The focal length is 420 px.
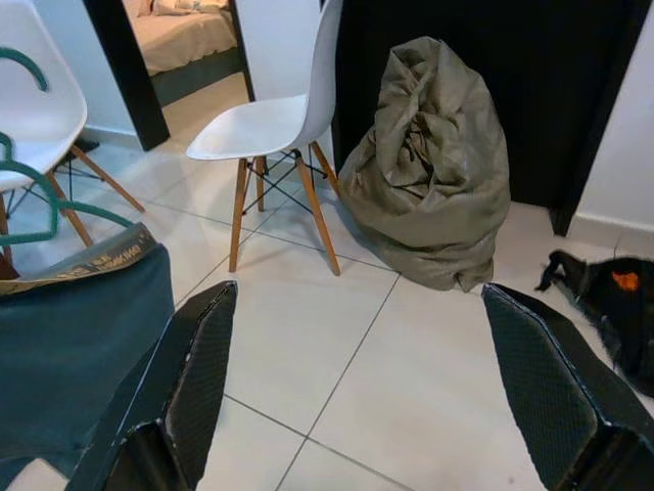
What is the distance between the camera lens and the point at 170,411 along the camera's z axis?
0.07 metres

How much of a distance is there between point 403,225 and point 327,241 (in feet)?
0.77

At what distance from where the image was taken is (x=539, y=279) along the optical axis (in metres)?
1.15

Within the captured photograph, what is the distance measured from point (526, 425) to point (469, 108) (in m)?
1.03

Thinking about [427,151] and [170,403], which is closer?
[170,403]

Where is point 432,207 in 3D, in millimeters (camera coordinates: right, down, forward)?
(251, -73, 1013)

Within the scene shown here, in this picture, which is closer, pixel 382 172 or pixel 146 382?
pixel 146 382

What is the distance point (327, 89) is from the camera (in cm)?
101.9

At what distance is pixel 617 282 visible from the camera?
0.99 m

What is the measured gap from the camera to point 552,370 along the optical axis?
7.8cm

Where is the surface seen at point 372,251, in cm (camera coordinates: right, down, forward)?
(13.7, 4.3, 132.1)

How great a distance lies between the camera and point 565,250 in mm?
1226

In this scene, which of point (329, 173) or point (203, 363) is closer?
point (203, 363)

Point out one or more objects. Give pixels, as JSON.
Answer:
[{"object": "garment", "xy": [73, 348]}, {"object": "hanger", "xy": [53, 207]}]

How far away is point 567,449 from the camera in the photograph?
7.5 cm

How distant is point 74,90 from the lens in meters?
1.27

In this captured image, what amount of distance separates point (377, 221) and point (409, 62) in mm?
433

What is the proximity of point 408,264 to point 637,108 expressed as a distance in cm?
65.9
